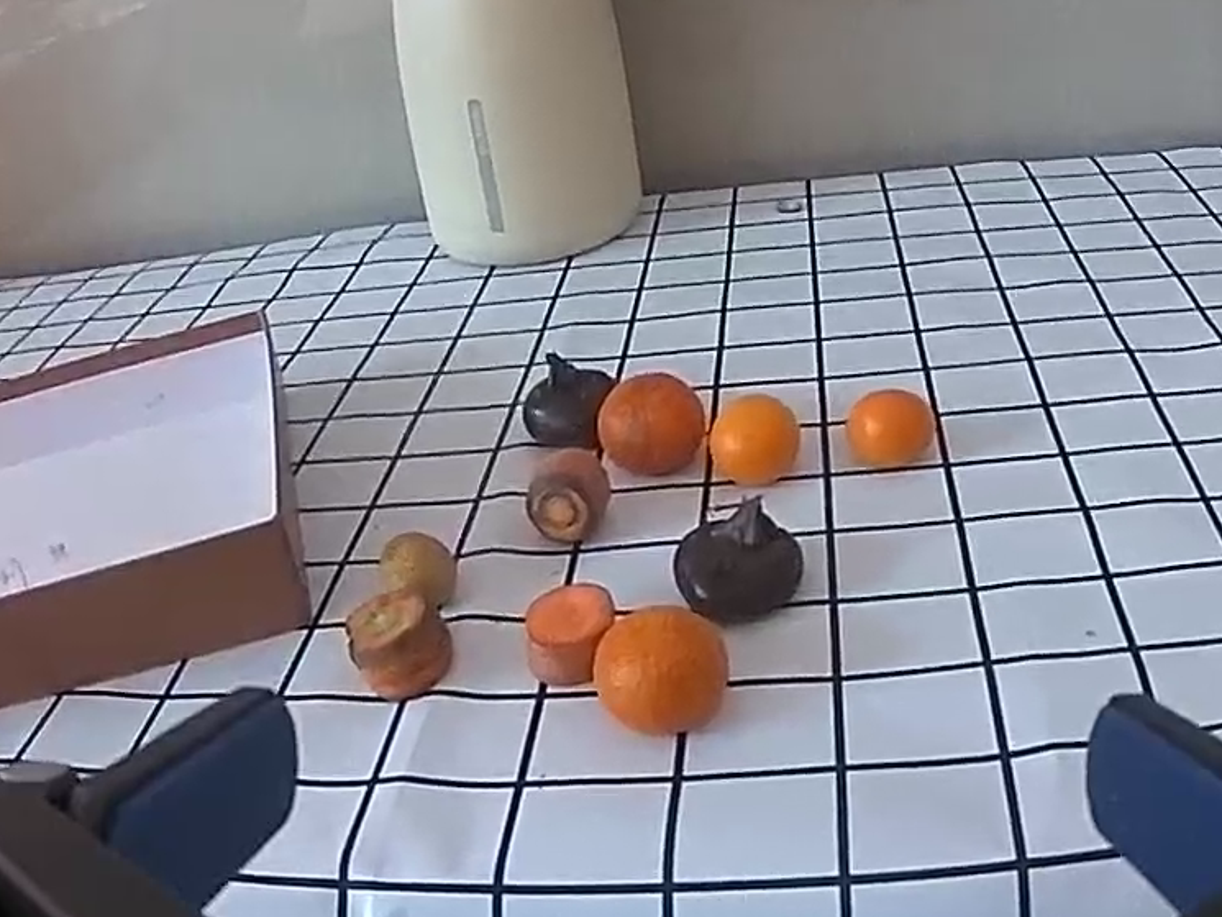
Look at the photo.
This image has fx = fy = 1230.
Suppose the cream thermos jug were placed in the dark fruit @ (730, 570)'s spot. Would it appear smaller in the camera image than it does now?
No

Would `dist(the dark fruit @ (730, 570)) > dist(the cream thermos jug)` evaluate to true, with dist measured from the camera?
No

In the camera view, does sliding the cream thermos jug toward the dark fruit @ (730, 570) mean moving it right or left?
Right

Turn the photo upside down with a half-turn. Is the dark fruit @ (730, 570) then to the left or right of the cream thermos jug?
Left

